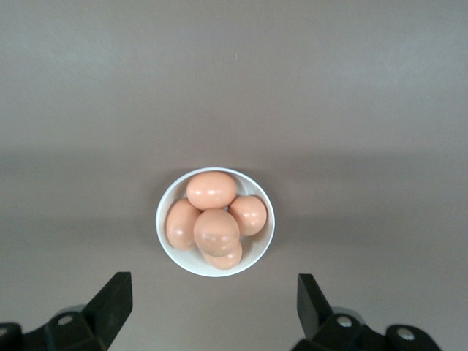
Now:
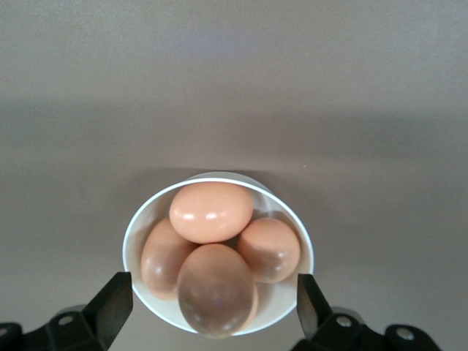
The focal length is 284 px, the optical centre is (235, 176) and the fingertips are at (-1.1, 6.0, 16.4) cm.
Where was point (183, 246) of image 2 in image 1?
[194, 213]
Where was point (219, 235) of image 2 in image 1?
[217, 204]
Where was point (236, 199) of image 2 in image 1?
[227, 182]
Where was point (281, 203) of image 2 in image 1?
[255, 184]
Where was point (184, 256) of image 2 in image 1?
[195, 218]
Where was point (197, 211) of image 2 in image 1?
[202, 189]
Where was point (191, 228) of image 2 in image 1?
[199, 200]
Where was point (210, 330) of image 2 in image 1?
[214, 264]
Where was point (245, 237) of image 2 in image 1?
[233, 206]
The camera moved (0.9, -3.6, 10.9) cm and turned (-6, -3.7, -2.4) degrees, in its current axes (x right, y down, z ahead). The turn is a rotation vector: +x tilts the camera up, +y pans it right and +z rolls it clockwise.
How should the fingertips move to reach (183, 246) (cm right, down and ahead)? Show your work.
In image 1: (194, 213)
Lens distortion: small
Corrected for the turn = (194, 213) rotated by (6, 3.7, 2.4) degrees = (212, 182)
Parallax in y = 182 - 246 = -64 px
Pixels from centre = 182 - 176 = 6 px
Depth = (focal length · move down - pixels from centre · move ahead) / parallax = (284 · (-3.6) - 6 · 10.9) / (-64) = (-1022.4 - 65.4) / (-64) = -1087.8 / (-64) = 17.0 cm
Right of the camera = (x - centre x) · depth / focal length = (183 - 235) · 17.0 / 284 = -3.1 cm
Down from the camera = (y - centre y) · depth / focal length = (246 - 176) · 17.0 / 284 = 4.2 cm
Offset = (right, down, depth) - fingertips = (-3.1, 4.2, 17.0) - (-1.1, 6.0, 16.4) = (-2.0, -1.8, 0.6) cm
Would closing now pinch that exact spot? maybe
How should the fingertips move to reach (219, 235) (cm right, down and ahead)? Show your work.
In image 1: (217, 204)
Lens distortion: small
Corrected for the turn = (217, 204) rotated by (6, 3.7, 2.4) degrees = (235, 174)
Parallax in y = 174 - 235 = -61 px
Pixels from centre = 174 - 176 = -2 px
Depth = (focal length · move down - pixels from centre · move ahead) / parallax = (284 · (-3.6) - (-2) · 10.9) / (-61) = (-1022.4 - (-21.8)) / (-61) = -1000.6 / (-61) = 16.4 cm
Right of the camera = (x - centre x) · depth / focal length = (219 - 235) · 16.4 / 284 = -0.9 cm
Down from the camera = (y - centre y) · depth / focal length = (235 - 176) · 16.4 / 284 = 3.4 cm
Offset = (right, down, depth) - fingertips = (-0.9, 3.4, 16.4) - (-1.1, 6.0, 16.4) = (0.2, -2.6, 0.0) cm
Would closing now pinch that exact spot? no
